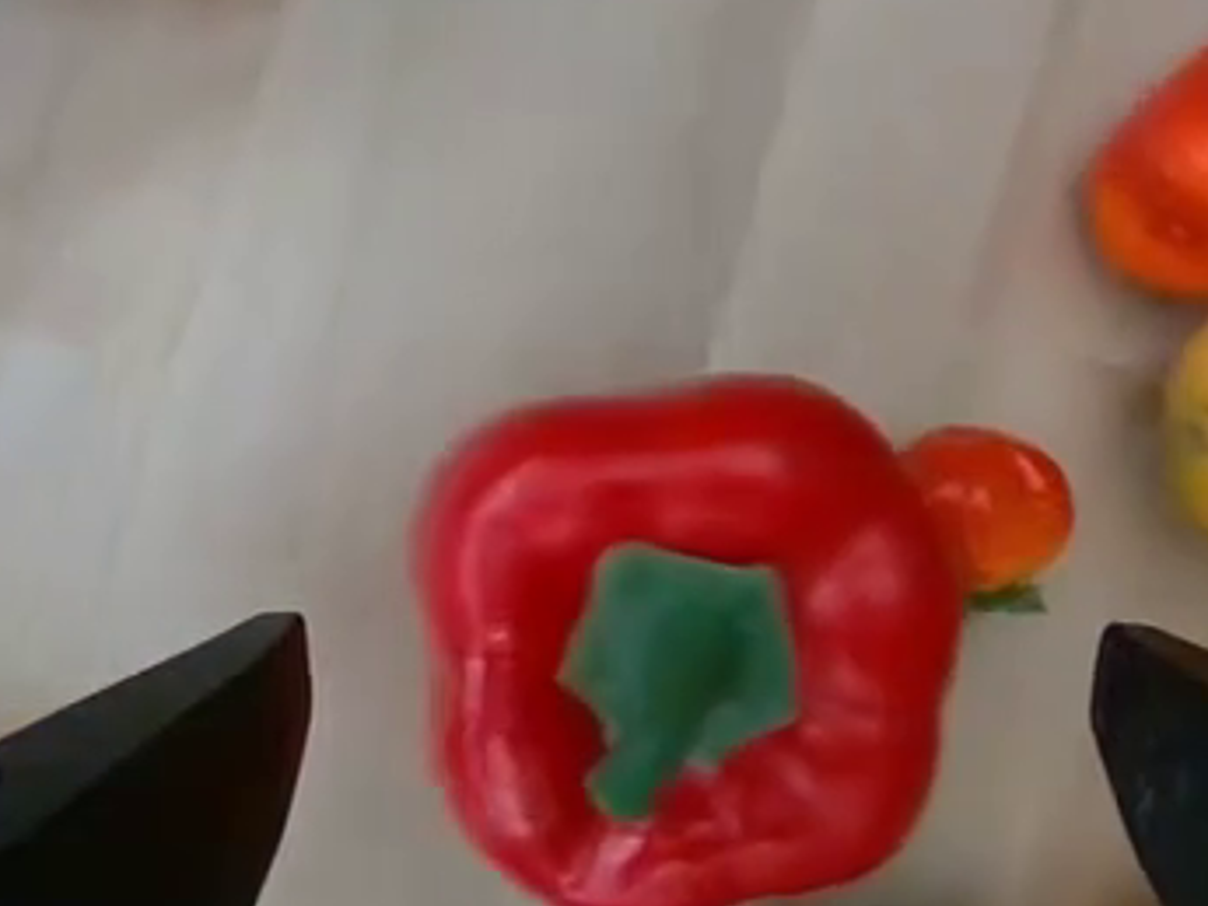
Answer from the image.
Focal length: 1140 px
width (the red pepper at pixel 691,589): 68 mm.
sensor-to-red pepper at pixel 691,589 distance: 138 mm.
